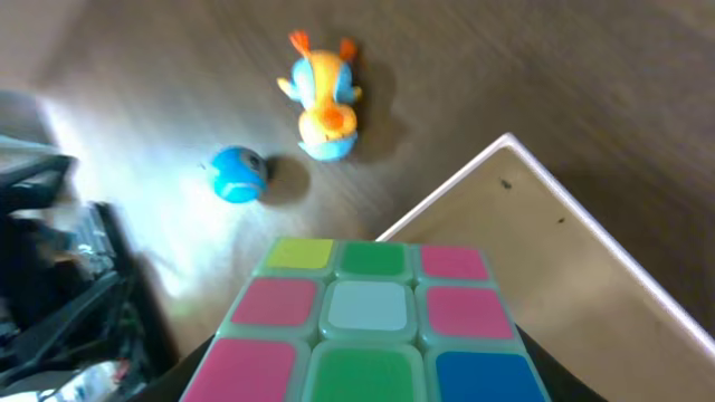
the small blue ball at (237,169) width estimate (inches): 2.2
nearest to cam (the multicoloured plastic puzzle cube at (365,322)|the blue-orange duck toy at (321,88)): multicoloured plastic puzzle cube
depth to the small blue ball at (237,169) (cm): 36.7
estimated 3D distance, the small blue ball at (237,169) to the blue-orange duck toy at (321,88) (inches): 4.7
